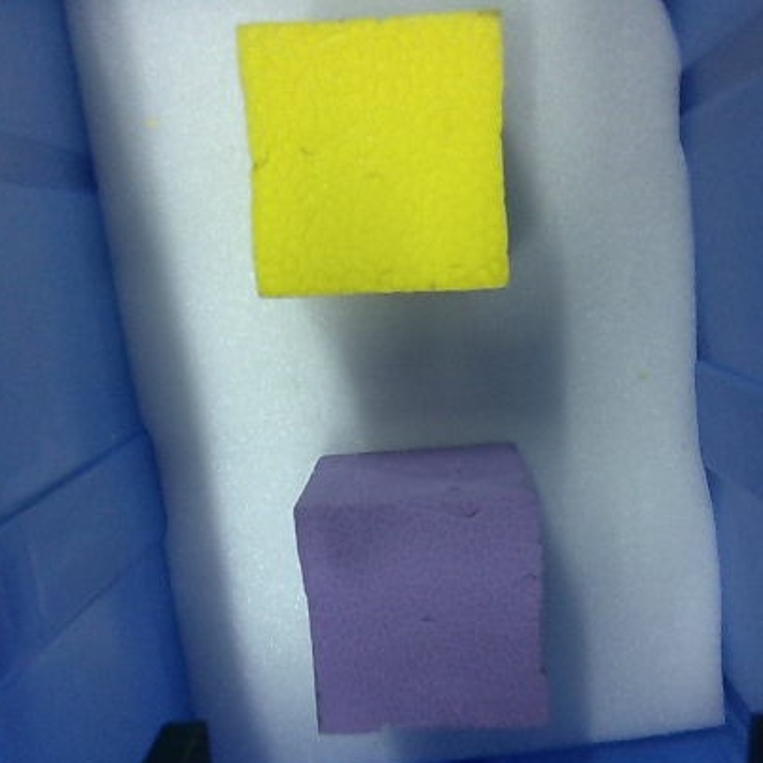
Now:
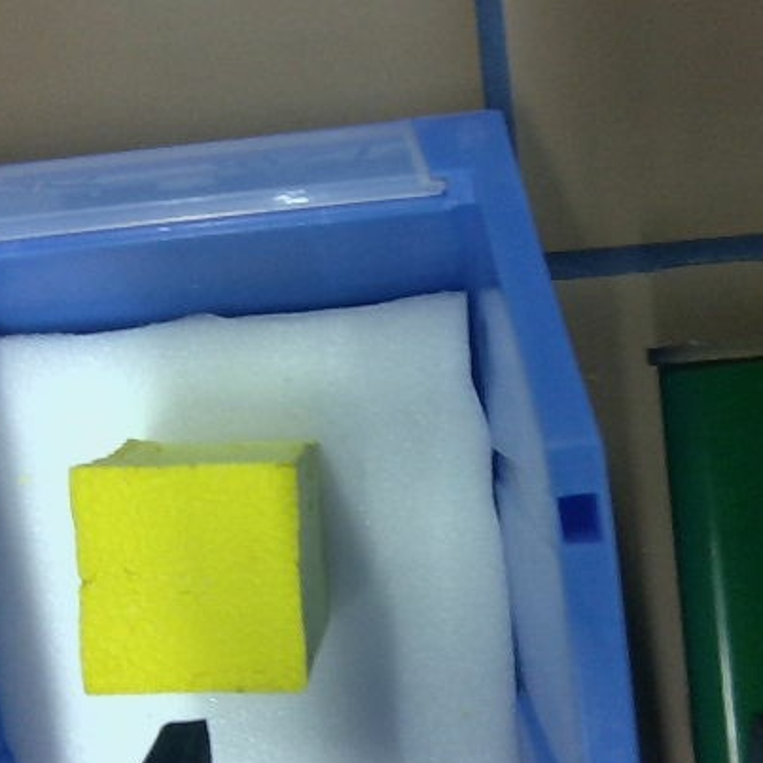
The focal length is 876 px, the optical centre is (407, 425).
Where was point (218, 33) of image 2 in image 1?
out of view
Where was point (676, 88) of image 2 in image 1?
out of view
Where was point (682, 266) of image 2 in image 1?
out of view
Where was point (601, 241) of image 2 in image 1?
out of view
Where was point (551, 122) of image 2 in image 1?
out of view
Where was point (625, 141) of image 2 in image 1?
out of view
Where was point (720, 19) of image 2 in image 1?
out of view
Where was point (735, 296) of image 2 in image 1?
out of view
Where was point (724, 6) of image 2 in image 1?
out of view
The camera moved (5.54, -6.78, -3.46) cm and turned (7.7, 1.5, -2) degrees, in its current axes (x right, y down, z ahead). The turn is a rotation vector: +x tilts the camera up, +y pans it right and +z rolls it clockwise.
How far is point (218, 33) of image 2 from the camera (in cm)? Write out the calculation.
In image 1: out of view, so can't triangulate
Depth ≈ 31.1 cm
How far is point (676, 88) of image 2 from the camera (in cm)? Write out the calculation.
In image 1: out of view, so can't triangulate
Depth ≈ 30.9 cm
